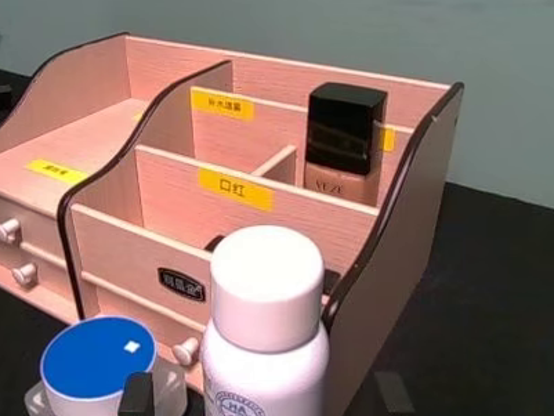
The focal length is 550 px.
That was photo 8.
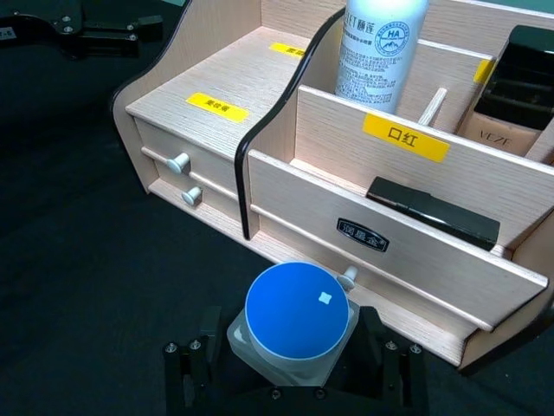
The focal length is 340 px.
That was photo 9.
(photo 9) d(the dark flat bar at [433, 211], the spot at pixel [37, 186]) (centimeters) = 33
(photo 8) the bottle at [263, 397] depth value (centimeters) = 17
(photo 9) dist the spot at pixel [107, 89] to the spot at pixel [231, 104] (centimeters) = 26
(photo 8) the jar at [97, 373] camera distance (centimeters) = 24
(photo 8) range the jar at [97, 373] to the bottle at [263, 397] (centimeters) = 11
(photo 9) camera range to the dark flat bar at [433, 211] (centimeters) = 20
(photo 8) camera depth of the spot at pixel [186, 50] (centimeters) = 42
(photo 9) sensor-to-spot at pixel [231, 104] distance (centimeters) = 25
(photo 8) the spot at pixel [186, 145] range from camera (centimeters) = 38
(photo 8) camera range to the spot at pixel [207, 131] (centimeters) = 38
